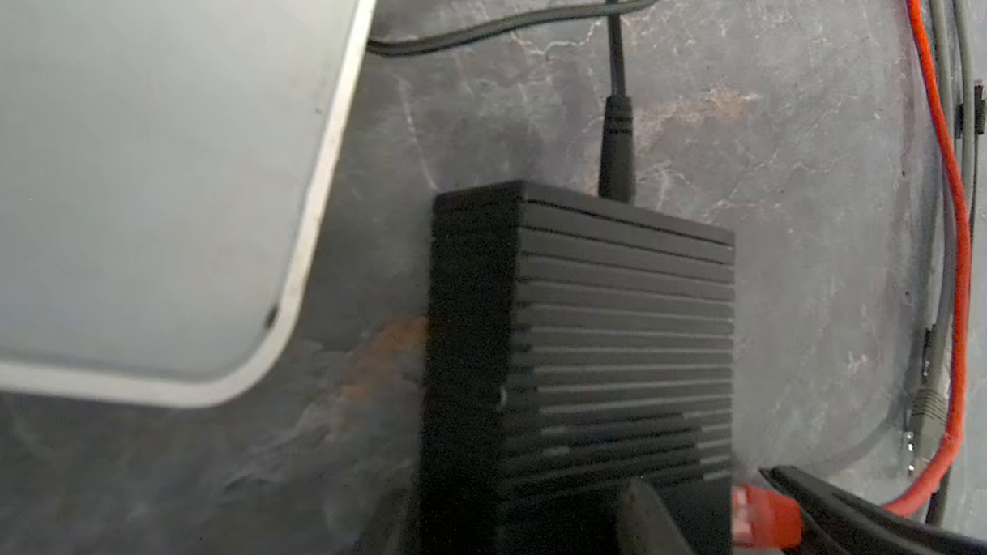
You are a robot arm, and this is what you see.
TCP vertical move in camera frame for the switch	up
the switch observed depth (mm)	94
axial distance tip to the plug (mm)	29
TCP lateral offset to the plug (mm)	right by 67
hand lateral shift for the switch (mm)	right by 14
